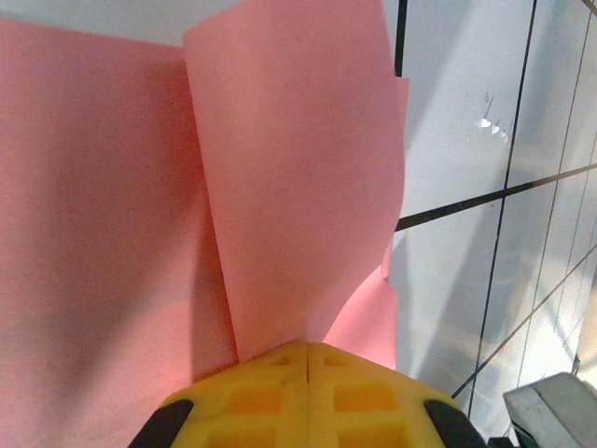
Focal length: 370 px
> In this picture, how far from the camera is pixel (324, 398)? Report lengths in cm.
about 6.5 cm
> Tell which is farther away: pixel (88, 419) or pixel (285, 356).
pixel (285, 356)
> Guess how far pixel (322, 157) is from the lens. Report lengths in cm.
about 8.3 cm
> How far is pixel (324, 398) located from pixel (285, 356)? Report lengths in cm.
about 1.8 cm
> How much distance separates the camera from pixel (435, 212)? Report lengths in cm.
about 13.1 cm
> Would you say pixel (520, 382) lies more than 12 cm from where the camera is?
yes
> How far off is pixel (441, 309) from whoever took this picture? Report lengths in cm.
about 15.2 cm
